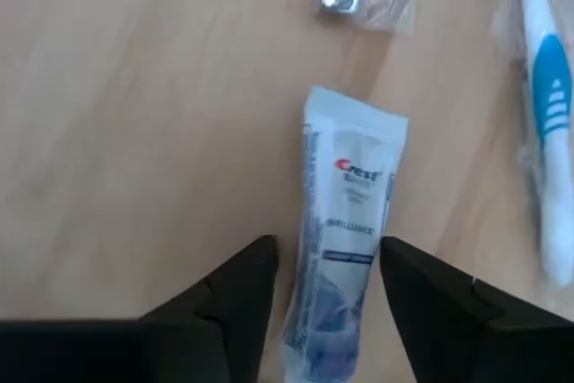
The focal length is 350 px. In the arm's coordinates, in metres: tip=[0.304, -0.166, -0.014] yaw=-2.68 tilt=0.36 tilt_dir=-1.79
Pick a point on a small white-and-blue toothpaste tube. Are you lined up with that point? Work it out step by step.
Small white-and-blue toothpaste tube: pixel (342, 266)
Where the gripper would land: (328, 254)
Offset right in the image ~ -0.003 m
Offset up in the image ~ 0.003 m
Image right, in the arm's axes = (cos(yaw), sin(yaw)) = (cos(-2.68), sin(-2.68)) = (-0.895, -0.445)
Image up, in the arm's axes = (-sin(yaw), cos(yaw)) = (0.445, -0.895)
Move = offset right * image right + offset up * image up = -0.003 * (-0.895, -0.445) + 0.003 * (0.445, -0.895) = (0.004, -0.001) m
New position = tip + move = (0.304, -0.166) + (0.004, -0.001) = (0.308, -0.167) m
Length of the move = sqrt(0.004**2 + (-0.001)**2) = 0.004 m
Lined up (within 0.02 m)? 0.004 < 0.02, so yes
